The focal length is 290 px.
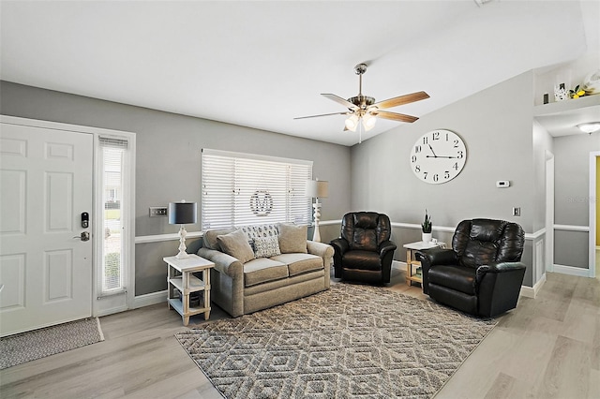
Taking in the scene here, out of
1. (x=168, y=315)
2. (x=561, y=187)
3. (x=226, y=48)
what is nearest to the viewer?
(x=226, y=48)

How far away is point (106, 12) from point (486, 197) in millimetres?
5003

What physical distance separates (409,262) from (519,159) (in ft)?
6.99

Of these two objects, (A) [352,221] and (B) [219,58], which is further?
(A) [352,221]

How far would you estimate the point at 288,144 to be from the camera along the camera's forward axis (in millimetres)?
5223

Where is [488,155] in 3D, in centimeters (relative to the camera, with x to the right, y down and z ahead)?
(285, -66, 436)

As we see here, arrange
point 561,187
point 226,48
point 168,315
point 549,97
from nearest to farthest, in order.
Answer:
point 226,48 < point 168,315 < point 549,97 < point 561,187

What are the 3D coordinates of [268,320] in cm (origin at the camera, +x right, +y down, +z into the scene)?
(-35, 135, 322)

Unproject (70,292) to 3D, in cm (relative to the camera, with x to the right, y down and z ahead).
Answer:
(-251, 102, 317)

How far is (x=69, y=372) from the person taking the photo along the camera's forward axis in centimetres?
230

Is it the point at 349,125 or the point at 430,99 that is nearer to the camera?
the point at 349,125

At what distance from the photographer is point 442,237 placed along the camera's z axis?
4852mm

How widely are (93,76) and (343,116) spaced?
3.27 metres

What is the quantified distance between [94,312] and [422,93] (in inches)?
165

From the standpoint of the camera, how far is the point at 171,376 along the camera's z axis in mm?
2244

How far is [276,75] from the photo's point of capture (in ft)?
10.6

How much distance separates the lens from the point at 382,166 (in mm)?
5691

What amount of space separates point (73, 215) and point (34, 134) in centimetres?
90

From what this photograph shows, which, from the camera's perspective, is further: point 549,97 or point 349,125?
point 549,97

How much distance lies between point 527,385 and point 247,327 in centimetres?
243

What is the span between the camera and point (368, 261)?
4359mm

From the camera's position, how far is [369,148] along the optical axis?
19.5 feet

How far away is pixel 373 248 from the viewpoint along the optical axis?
479 cm
